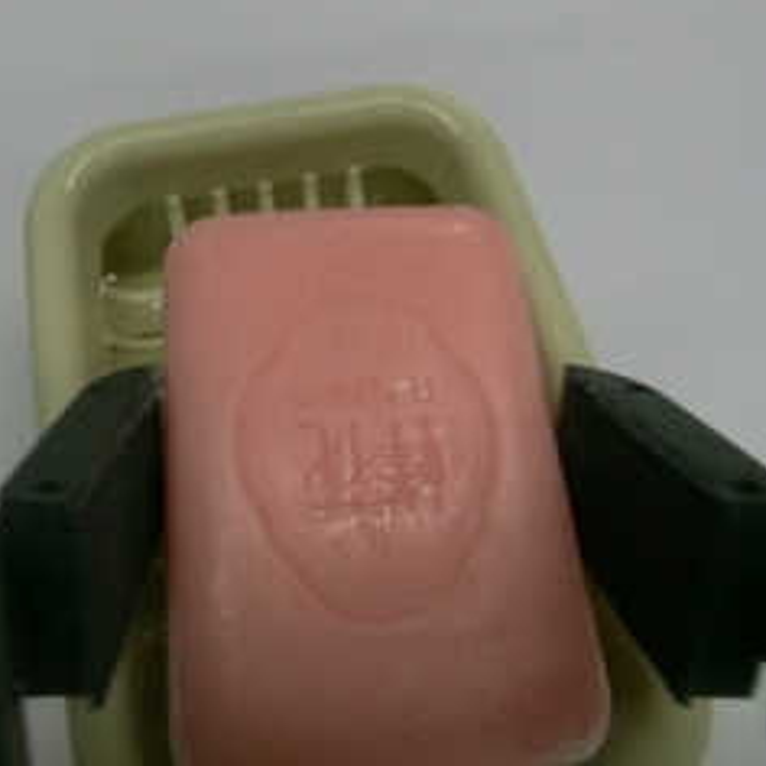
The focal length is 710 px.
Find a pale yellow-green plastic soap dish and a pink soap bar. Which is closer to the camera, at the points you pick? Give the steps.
Pale yellow-green plastic soap dish: pixel (378, 144), depth ≈ 13.3 cm
Pink soap bar: pixel (384, 631), depth ≈ 7.1 cm
Compare the depths: 7.1 < 13.3
Closer: pink soap bar
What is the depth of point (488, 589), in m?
0.073
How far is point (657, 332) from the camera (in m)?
0.149
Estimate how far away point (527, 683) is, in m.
0.071
